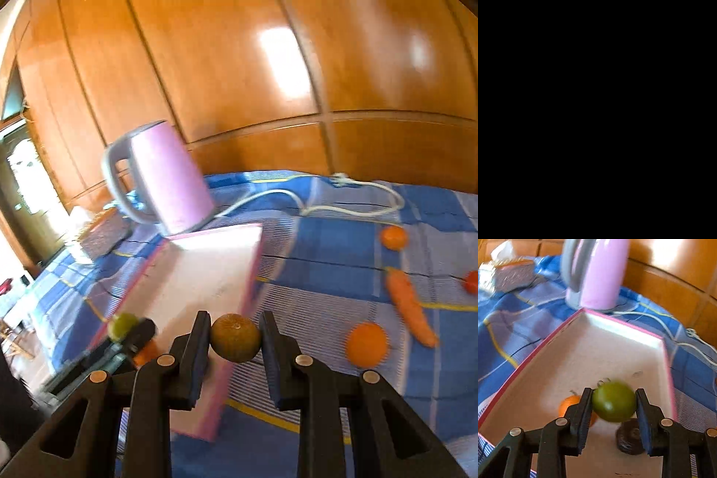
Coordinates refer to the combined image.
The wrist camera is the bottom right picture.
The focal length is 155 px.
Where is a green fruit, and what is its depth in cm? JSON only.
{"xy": [614, 401], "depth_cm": 9.9}
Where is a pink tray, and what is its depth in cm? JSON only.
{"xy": [554, 337], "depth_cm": 23.0}
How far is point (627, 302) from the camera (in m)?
0.525
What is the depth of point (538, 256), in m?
0.608
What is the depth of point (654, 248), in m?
0.430
